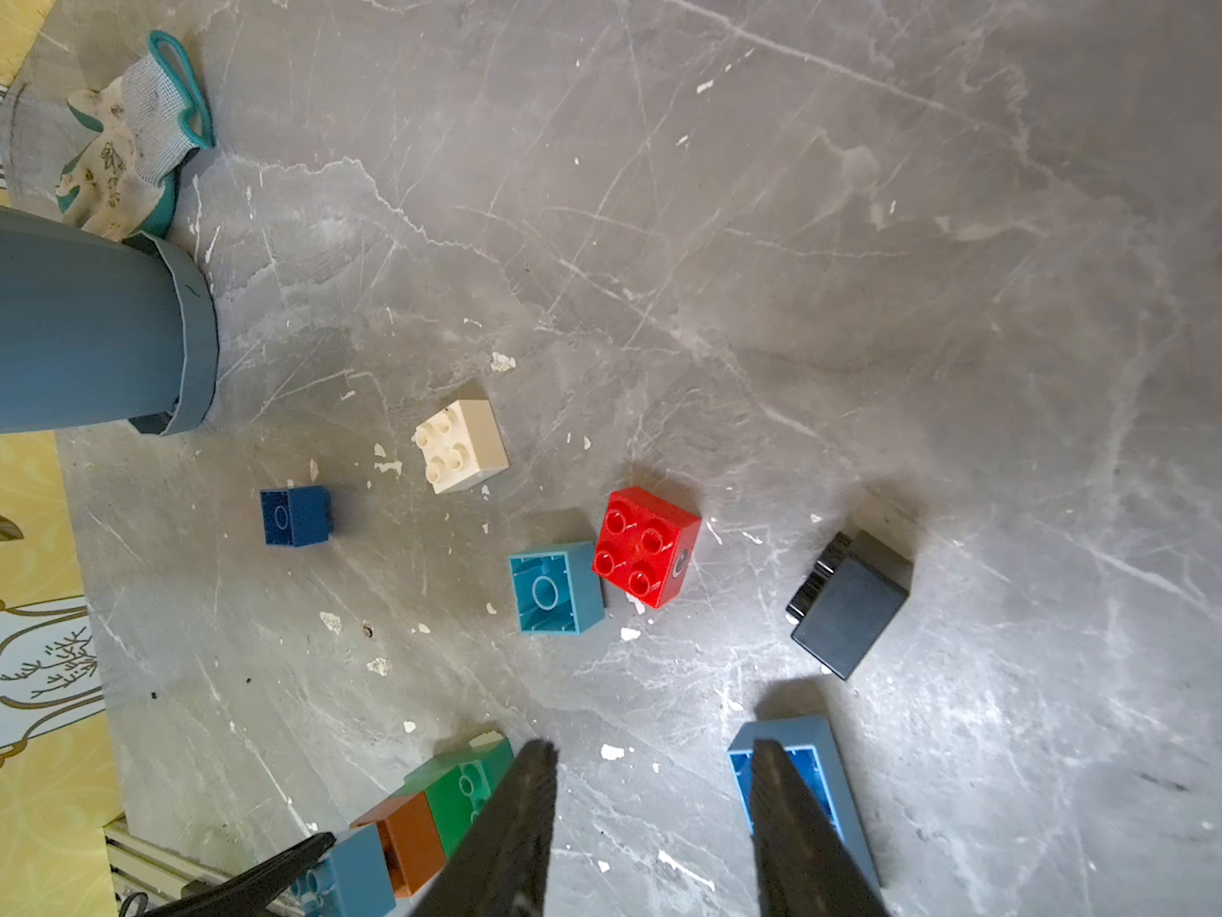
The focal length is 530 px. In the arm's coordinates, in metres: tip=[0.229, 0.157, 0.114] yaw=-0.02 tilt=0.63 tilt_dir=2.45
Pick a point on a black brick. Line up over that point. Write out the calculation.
Black brick: at (853, 603)
Going straight down, the gripper lands at: (793, 596)
Error right in the image ≈ 0.024 m
Error up in the image ≈ 0.011 m
Image right, in the arm's axes = (cos(yaw), sin(yaw)) = (cos(-0.02), sin(-0.02)) = (1.000, -0.020)
Image up, in the arm's axes = (-sin(yaw), cos(yaw)) = (0.020, 1.000)
Move = error right · image right + error up · image up = 0.024 · (1.000, -0.020) + 0.011 · (0.020, 1.000) = (0.024, 0.011) m
New position = tip + move = (0.229, 0.157) + (0.024, 0.011) = (0.253, 0.168) m
Length of the move = √(0.024² + 0.011²) = 0.026 m
Lined up to begin with (within 0.02 m)? 0.026 ≥ 0.02, so no
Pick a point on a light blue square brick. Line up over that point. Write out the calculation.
Light blue square brick: at (556, 588)
Going straight down, the gripper lands at: (793, 596)
Error right in the image ≈ -0.090 m
Error up in the image ≈ -0.005 m
Image right, in the arm's axes = (cos(yaw), sin(yaw)) = (cos(-0.02), sin(-0.02)) = (1.000, -0.020)
Image up, in the arm's axes = (-sin(yaw), cos(yaw)) = (0.020, 1.000)
Move = error right · image right + error up · image up = -0.090 · (1.000, -0.020) + (-0.005) · (0.020, 1.000) = (-0.090, -0.003) m
New position = tip + move = (0.229, 0.157) + (-0.090, -0.003) = (0.139, 0.154) m
Length of the move = √((-0.090)² + (-0.003)²) = 0.090 m
Lined up to begin with (within 0.02 m)? 0.090 ≥ 0.02, so no
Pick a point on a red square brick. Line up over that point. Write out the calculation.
Red square brick: at (645, 545)
Going straight down, the gripper lands at: (793, 596)
Error right in the image ≈ -0.049 m
Error up in the image ≈ 0.016 m
Image right, in the arm's axes = (cos(yaw), sin(yaw)) = (cos(-0.02), sin(-0.02)) = (1.000, -0.020)
Image up, in the arm's axes = (-sin(yaw), cos(yaw)) = (0.020, 1.000)
Move = error right · image right + error up · image up = -0.049 · (1.000, -0.020) + 0.016 · (0.020, 1.000) = (-0.049, 0.017) m
New position = tip + move = (0.229, 0.157) + (-0.049, 0.017) = (0.180, 0.174) m
Length of the move = √((-0.049)² + 0.017²) = 0.052 m
Lined up to begin with (within 0.02 m)? 0.052 ≥ 0.02, so no
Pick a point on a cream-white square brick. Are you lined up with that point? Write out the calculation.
Cream-white square brick: at (461, 447)
Going straight down, the gripper lands at: (793, 596)
Error right in the image ≈ -0.142 m
Error up in the image ≈ 0.047 m
Image right, in the arm's axes = (cos(yaw), sin(yaw)) = (cos(-0.02), sin(-0.02)) = (1.000, -0.020)
Image up, in the arm's axes = (-sin(yaw), cos(yaw)) = (0.020, 1.000)
Move = error right · image right + error up · image up = -0.142 · (1.000, -0.020) + 0.047 · (0.020, 1.000) = (-0.141, 0.050) m
New position = tip + move = (0.229, 0.157) + (-0.141, 0.050) = (0.088, 0.207) m
Length of the move = √((-0.141)² + 0.050²) = 0.150 m
Lined up (within 0.02 m)? 0.150 ≥ 0.02, so no
